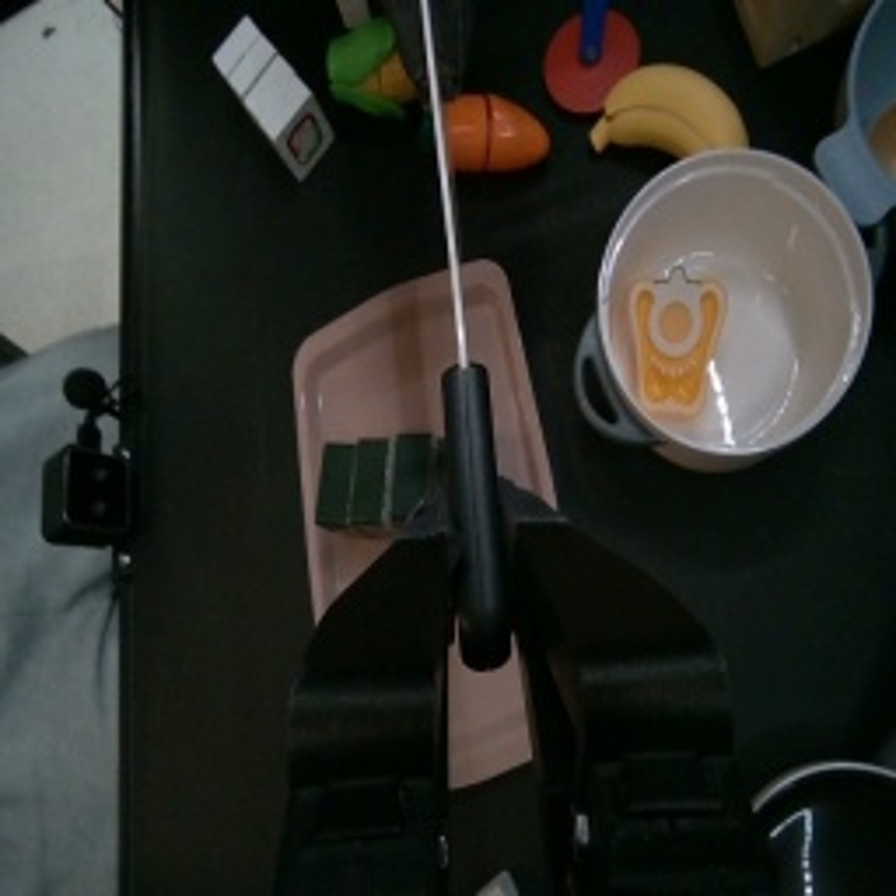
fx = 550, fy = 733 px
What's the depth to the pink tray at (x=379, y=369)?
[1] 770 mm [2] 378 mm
2
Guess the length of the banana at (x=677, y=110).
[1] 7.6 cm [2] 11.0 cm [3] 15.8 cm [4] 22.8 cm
1
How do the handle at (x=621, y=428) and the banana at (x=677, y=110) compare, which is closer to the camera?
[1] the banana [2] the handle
2
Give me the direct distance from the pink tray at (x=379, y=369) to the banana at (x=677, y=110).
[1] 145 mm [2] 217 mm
2
